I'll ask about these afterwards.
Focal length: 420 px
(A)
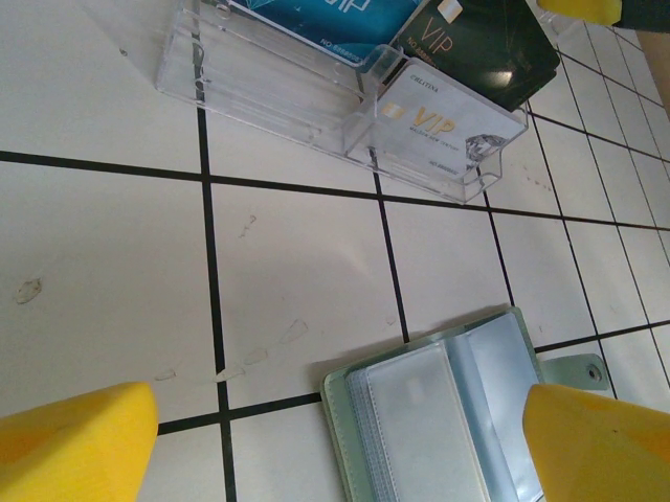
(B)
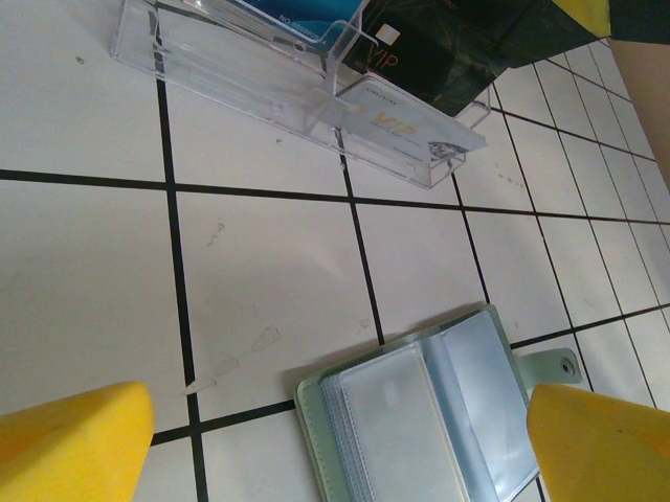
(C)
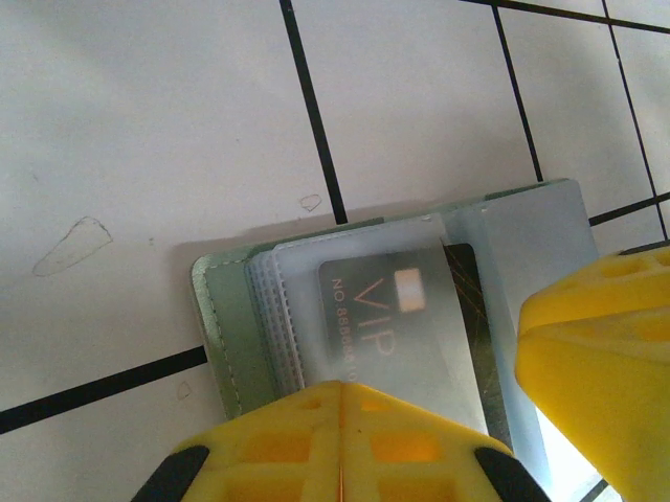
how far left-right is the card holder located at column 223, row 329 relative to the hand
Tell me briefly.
Roughly 2.6cm left.
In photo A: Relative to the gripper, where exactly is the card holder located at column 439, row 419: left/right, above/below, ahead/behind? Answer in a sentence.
Go 5.0cm right, 8.9cm down and 7.4cm forward.
